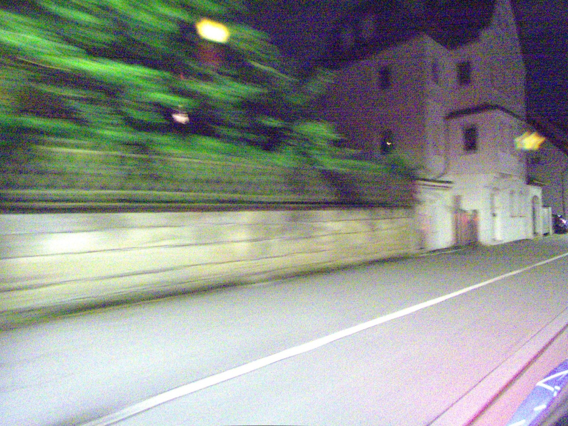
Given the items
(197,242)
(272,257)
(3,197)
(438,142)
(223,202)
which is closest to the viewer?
(3,197)

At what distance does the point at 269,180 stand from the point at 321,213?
4.72 ft

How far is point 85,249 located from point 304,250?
175 inches

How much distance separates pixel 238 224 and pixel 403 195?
6365 mm

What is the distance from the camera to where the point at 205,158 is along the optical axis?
6659 mm

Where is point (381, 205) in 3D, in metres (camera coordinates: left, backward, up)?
(-2.71, -10.03, 0.20)

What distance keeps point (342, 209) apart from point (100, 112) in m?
5.80

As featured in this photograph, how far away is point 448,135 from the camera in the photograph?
16.3 metres

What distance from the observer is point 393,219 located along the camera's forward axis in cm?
1045

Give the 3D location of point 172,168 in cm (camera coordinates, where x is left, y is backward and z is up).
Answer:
(188, -587, 73)

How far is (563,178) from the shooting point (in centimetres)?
2900

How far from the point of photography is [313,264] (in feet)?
26.5

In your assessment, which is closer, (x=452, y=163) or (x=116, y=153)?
(x=116, y=153)

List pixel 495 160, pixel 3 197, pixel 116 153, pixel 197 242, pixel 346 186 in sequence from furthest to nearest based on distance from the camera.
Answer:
pixel 495 160
pixel 346 186
pixel 197 242
pixel 116 153
pixel 3 197

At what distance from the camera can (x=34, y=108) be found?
6096 mm

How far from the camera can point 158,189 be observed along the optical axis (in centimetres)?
567

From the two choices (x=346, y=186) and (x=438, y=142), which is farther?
(x=438, y=142)

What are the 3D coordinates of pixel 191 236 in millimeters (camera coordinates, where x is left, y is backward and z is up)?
(1591, -5971, -394)

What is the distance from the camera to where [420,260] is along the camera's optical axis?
1025cm

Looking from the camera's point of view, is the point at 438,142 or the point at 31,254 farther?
the point at 438,142

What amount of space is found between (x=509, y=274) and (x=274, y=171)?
579cm

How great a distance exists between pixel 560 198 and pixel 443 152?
19853 millimetres

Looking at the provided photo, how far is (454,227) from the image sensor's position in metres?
14.2
